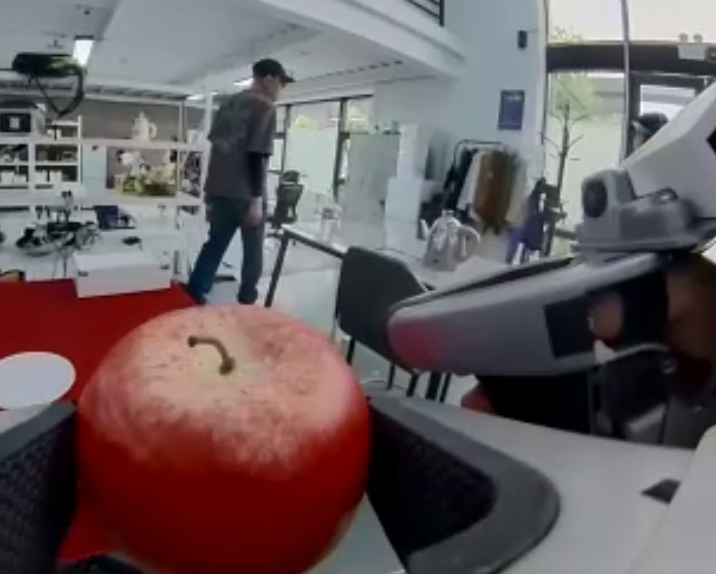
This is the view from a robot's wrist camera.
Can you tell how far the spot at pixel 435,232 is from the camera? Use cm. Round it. Approximately 157 centimeters.
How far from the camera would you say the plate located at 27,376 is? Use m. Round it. I'd estimate 0.41 meters.
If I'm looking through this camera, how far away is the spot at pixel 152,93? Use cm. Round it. That's 205 centimeters.
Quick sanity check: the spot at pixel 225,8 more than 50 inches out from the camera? Yes.
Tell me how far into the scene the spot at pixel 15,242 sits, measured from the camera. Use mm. Estimated at 1751 millimeters.
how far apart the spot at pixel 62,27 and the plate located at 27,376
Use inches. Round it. 176 inches
